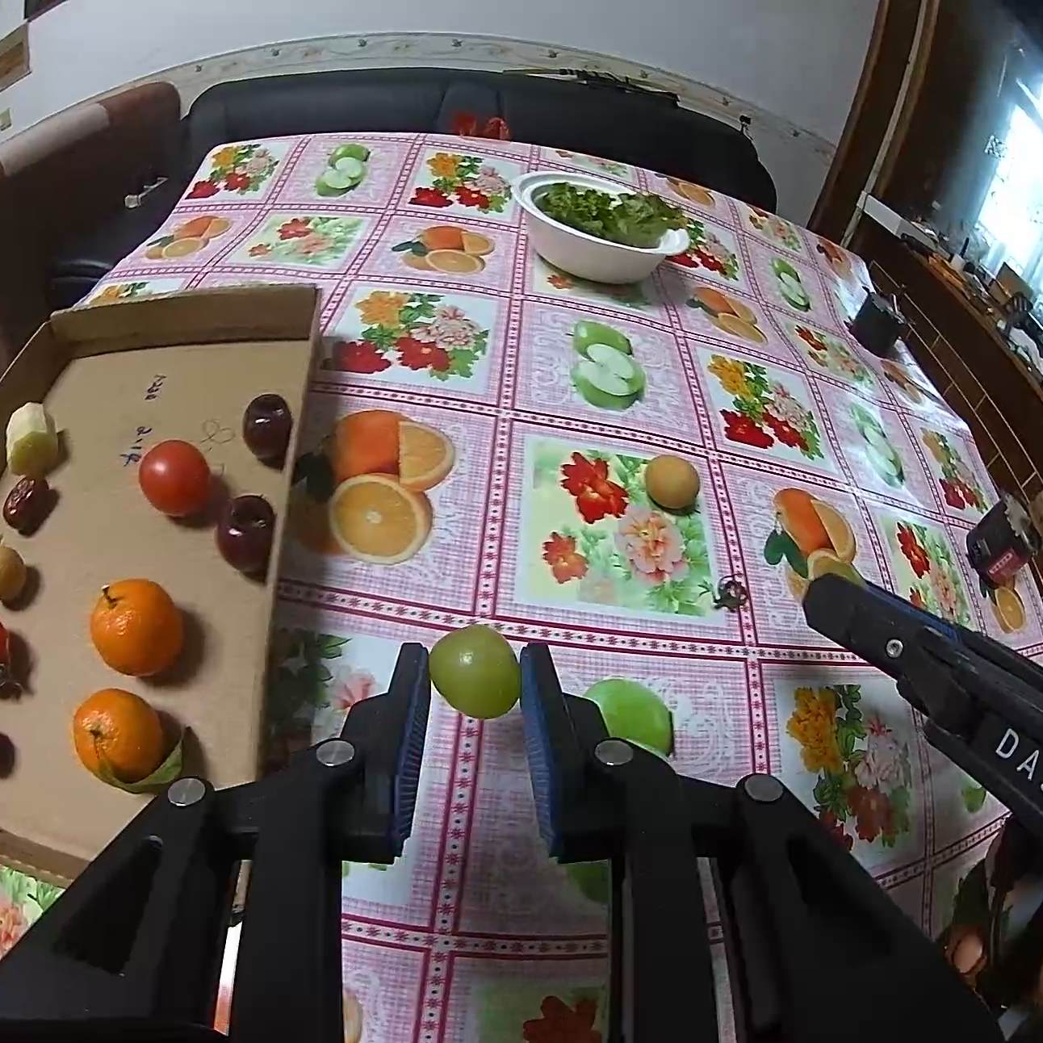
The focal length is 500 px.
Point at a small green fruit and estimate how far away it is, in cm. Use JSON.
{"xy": [475, 671], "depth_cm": 11.3}
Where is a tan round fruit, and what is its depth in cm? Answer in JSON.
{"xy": [672, 481], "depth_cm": 22.1}
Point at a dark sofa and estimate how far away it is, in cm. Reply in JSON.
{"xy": [466, 103], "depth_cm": 98.6}
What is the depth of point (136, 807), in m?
0.13
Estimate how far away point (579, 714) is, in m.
0.09
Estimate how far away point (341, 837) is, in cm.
6.6
